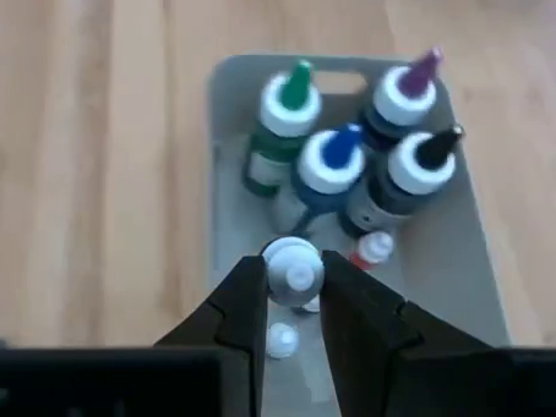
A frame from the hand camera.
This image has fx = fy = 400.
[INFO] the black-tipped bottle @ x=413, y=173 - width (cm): 3
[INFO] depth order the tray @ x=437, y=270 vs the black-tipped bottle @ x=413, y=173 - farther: tray
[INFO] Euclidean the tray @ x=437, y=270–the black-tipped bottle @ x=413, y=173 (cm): 8
